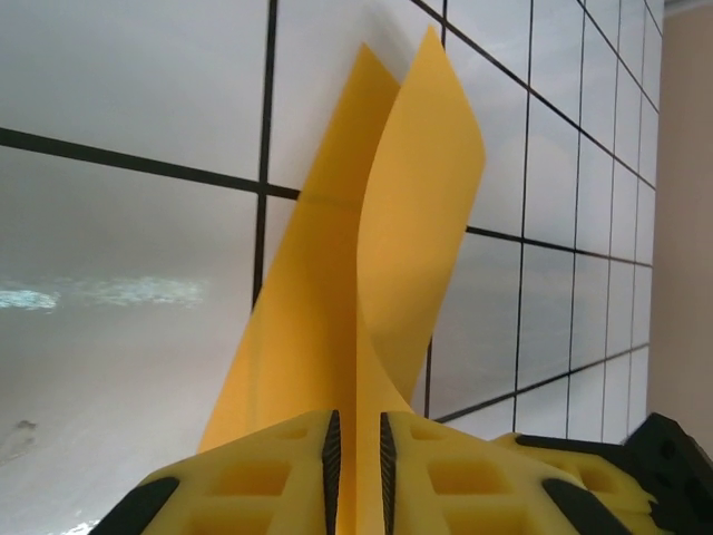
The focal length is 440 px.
The Euclidean distance from the surface at 292,294 to the surface at 253,181 measures 41 mm.
The surface at 695,221 has a depth from the camera of 590 mm.
By my estimate, the surface at 286,144 is 152 mm from the camera.
The surface at 330,463 and the surface at 584,406 sit about 390 mm from each other.
The distance between the lens and the surface at 292,294 is 156 mm.
The camera sees the surface at 253,181 at a depth of 143 mm.
